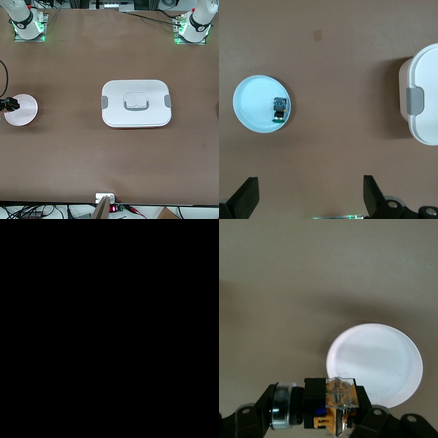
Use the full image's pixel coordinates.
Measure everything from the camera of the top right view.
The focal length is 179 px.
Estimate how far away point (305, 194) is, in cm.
64.8
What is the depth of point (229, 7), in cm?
51.7
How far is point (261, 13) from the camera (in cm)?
51.7
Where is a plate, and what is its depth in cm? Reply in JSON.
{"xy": [253, 102], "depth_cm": 58.0}
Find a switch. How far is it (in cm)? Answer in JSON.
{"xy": [279, 110], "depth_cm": 54.6}
